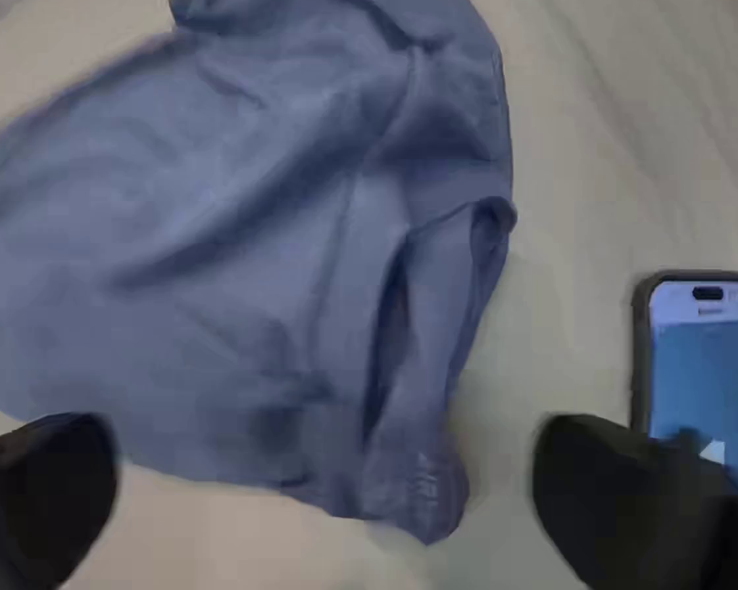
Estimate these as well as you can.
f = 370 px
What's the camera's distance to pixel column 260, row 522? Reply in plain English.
14.4cm from the camera.
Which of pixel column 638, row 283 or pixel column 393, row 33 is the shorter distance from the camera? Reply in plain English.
I'd say pixel column 638, row 283.
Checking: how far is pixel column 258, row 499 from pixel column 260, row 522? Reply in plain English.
Looks like 1.2cm.
